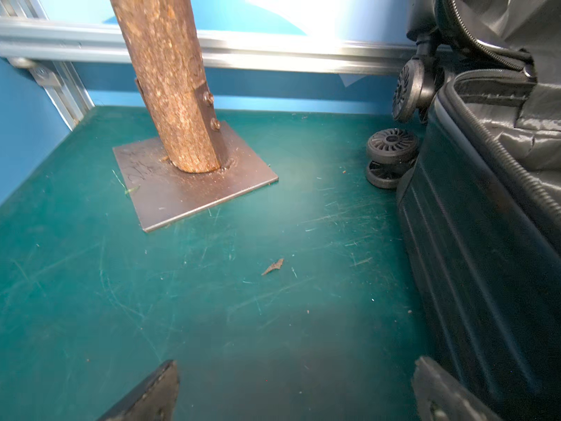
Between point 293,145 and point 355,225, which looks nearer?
point 355,225

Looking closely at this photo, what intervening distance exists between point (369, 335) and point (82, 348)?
0.608ft

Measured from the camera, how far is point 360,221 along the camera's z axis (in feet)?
0.729

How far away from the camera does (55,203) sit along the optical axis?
0.237 meters

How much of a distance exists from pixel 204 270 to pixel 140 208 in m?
0.094

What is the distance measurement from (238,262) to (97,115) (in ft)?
1.006

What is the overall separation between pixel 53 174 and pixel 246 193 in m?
0.201

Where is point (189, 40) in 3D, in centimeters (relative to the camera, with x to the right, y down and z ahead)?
(-6.8, -12.1, 18.7)

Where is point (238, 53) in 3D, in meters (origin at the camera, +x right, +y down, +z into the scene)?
(-0.052, -0.188, 0.309)

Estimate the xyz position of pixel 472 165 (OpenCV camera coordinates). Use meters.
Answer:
(0.100, -0.022, 0.115)

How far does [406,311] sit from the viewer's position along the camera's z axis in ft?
0.549

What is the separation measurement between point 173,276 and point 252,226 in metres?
0.073

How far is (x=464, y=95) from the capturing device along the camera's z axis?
0.560ft

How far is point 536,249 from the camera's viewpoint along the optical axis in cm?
7.8

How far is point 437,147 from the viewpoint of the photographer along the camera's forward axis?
0.152 meters

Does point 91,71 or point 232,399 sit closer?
point 232,399

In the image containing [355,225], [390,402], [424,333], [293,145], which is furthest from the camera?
[293,145]

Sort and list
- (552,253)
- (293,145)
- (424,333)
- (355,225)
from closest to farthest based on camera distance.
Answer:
(552,253), (424,333), (355,225), (293,145)

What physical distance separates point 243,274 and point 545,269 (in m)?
0.168

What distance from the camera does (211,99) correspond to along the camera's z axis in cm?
22.3

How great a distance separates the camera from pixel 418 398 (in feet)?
0.282

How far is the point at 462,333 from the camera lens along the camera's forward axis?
0.395 feet

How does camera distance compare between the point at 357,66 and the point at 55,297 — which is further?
the point at 357,66
